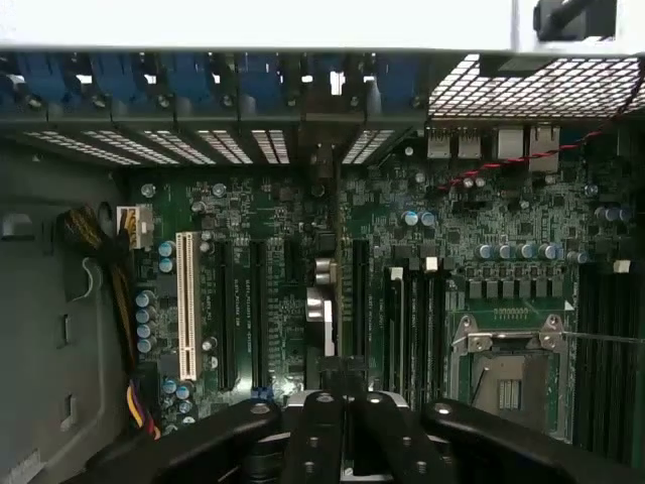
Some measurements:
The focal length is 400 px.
Of the spot at 266,90 and the spot at 81,280, the camera is farther from the spot at 81,280.
Checking the spot at 581,36 against the spot at 497,186, the one with less depth is the spot at 581,36.
The distance of the spot at 266,90 from the spot at 81,280 is about 13.8 cm.
The distance between the lens and the spot at 117,64 is 11.0 cm.
The distance between the lens and the spot at 303,58 is 12.1 cm.
The estimated distance from the spot at 581,36 to the spot at 497,186 is 15.9 cm.
